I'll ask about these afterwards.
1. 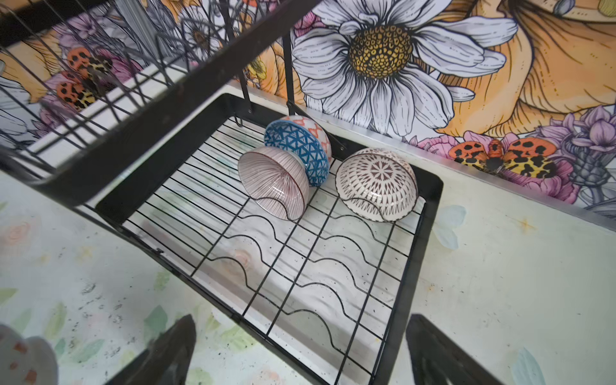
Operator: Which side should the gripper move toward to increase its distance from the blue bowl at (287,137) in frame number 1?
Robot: Right
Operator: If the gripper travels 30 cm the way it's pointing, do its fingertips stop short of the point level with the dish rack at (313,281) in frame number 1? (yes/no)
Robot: No
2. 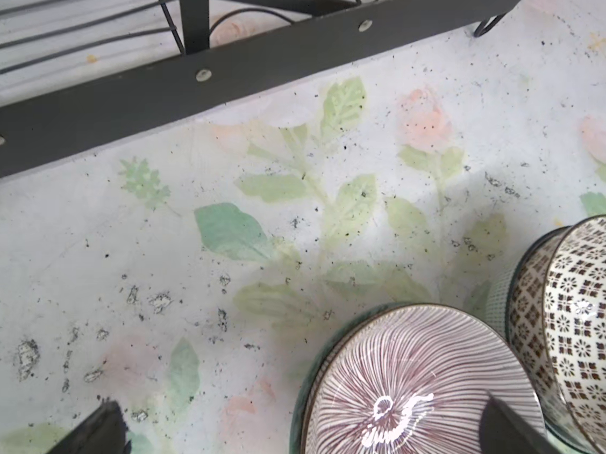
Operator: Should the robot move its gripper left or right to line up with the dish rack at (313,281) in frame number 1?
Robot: Right
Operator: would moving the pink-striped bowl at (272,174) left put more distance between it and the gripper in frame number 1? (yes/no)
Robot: Yes
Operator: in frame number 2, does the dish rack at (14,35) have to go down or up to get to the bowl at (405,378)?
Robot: Down
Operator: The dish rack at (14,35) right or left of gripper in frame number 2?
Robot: Left
